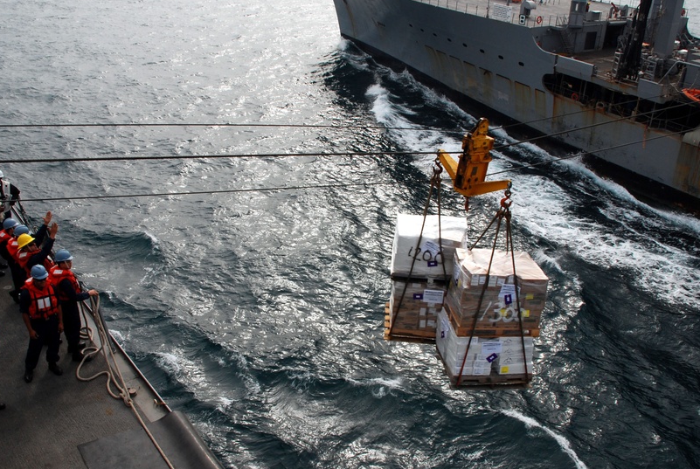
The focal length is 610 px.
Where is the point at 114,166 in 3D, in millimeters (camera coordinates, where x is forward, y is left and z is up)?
(24210, 9381, 2720)

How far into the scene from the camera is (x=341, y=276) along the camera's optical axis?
1756 centimetres

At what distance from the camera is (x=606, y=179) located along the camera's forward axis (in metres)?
25.5

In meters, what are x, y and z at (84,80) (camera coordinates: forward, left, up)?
(34.92, 15.29, 8.85)

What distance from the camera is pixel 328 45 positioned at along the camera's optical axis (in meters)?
47.3

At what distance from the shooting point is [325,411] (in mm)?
12550

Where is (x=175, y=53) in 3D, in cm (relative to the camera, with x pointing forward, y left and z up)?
(4294, 1236, 1279)

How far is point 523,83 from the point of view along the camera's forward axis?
1131 inches

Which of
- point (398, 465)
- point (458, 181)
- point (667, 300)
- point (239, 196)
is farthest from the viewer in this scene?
point (239, 196)

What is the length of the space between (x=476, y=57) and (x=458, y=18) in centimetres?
213

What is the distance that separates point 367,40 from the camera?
138ft

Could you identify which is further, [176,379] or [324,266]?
[324,266]

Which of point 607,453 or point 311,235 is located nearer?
point 607,453

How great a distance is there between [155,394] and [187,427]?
2.85ft

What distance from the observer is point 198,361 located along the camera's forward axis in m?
13.8

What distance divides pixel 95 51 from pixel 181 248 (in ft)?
95.3

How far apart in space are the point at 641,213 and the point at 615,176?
8.71ft

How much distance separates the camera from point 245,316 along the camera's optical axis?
15.5 metres

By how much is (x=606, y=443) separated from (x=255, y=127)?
880 inches

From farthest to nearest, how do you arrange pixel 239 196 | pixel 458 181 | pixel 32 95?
1. pixel 32 95
2. pixel 239 196
3. pixel 458 181

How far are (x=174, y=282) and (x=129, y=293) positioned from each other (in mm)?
1221

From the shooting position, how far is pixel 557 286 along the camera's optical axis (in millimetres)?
17840

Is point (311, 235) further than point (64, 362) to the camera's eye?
Yes
